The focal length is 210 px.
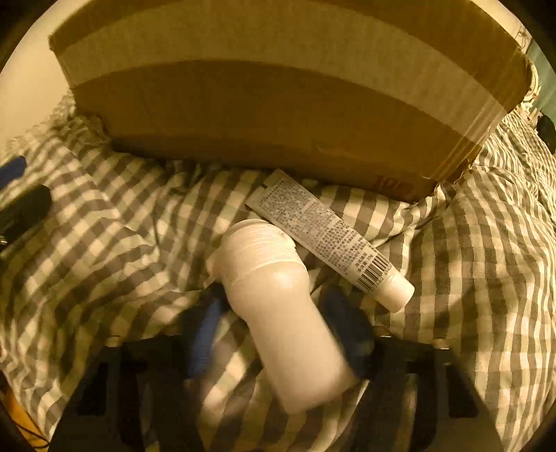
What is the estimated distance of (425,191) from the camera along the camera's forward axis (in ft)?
0.401

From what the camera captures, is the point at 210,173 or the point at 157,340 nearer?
the point at 157,340

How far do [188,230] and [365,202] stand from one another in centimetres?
11.6

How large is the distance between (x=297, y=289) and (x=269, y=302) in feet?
0.040

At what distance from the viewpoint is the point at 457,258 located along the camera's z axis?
9.4 cm

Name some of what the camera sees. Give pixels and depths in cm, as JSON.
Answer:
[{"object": "fat white bottle", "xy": [278, 306], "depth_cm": 7.8}, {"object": "thin white tube", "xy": [334, 236], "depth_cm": 11.1}]

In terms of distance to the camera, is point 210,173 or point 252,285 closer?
point 252,285

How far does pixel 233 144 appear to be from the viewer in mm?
121

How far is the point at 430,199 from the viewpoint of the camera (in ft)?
0.461

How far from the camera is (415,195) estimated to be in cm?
13.0

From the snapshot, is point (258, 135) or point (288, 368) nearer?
point (288, 368)

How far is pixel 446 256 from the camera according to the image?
10.1 centimetres

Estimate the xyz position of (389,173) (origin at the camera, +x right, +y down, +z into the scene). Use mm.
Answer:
(68, -32, 116)

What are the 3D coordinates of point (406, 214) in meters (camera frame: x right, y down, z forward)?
(0.091, -0.009, 0.132)

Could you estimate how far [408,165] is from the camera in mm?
105

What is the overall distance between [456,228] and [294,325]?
0.122 meters

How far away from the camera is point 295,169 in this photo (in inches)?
5.33
